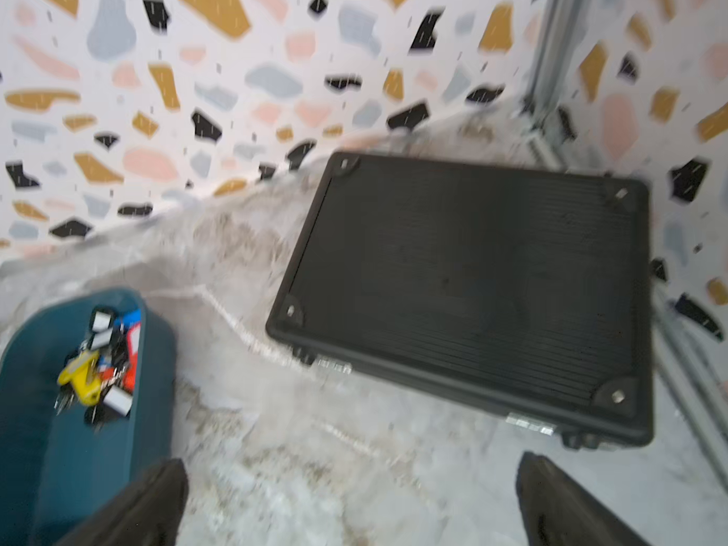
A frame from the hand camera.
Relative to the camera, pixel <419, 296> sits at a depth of 30 cm.
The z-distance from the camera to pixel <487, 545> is 27 cm.
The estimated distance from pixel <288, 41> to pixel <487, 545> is 46 cm.
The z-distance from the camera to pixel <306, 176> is 46 cm.
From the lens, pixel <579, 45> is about 39 cm away.
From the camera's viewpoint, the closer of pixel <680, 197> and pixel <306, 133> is pixel <680, 197>.
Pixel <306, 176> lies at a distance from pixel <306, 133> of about 5 cm.
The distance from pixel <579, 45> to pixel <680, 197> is 19 cm.
